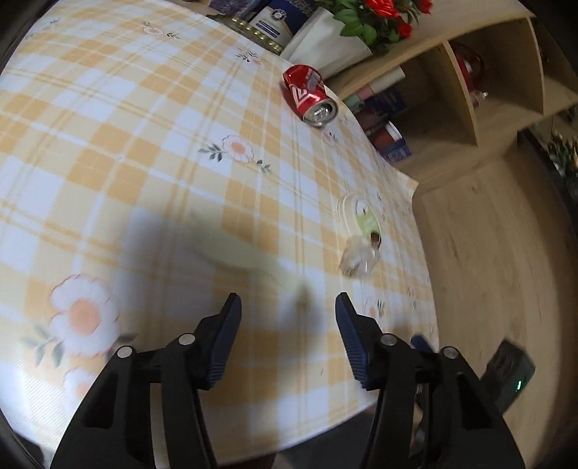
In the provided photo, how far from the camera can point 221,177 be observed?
0.152 m

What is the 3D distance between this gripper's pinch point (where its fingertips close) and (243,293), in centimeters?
2.8

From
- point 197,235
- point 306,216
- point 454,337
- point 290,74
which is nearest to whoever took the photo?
point 197,235

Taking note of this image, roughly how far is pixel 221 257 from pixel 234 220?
0.030 meters

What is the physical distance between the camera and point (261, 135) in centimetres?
20.4

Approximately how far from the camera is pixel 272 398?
119 millimetres

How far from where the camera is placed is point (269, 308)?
0.474 feet

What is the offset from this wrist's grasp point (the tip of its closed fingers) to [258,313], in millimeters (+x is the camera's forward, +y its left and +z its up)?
(7, 18, -13)

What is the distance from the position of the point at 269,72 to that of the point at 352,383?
0.434 metres

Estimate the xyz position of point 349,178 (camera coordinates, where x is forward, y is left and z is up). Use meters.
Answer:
(0.331, -0.098, 0.097)

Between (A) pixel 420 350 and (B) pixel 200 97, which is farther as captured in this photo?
(A) pixel 420 350

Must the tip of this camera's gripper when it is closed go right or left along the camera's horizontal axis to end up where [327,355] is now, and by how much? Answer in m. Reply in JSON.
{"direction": "right", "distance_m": 0.033}

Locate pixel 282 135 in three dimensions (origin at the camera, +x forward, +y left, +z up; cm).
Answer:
(23.3, 0.5, 11.8)

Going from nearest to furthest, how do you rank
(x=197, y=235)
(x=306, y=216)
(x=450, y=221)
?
(x=197, y=235)
(x=306, y=216)
(x=450, y=221)

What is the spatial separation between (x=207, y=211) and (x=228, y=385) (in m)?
0.108

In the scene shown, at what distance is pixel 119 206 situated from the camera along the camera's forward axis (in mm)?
94

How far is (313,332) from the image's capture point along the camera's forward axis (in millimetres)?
165

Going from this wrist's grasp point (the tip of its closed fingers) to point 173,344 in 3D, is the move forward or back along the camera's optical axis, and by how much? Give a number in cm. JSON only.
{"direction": "back", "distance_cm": 6.1}

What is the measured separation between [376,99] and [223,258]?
85.5 centimetres

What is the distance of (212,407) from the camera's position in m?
0.092

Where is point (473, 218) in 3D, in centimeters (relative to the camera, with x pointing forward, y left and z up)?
(57.2, -64.6, 7.5)

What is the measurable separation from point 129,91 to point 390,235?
42.7 centimetres

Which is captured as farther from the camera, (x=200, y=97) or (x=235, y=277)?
(x=200, y=97)

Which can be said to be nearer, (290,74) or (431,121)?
(290,74)

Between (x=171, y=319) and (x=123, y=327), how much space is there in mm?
27

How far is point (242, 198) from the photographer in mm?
160

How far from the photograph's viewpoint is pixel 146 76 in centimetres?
12.3
